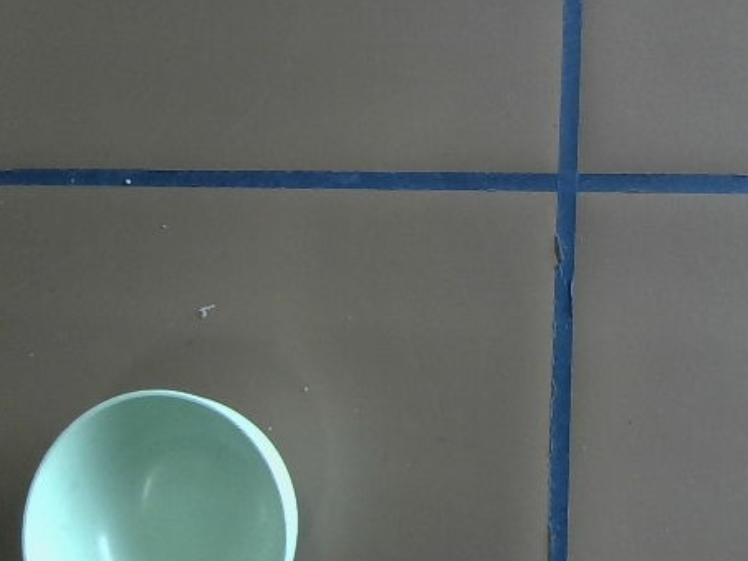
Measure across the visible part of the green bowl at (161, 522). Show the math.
Real size ≈ 13.1 cm
Edge pixels: (23, 518), (297, 518)
Apparent size = 297 - 23 = 274 px
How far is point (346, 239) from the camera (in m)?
0.42
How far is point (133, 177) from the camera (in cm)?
44.2
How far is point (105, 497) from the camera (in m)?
0.40
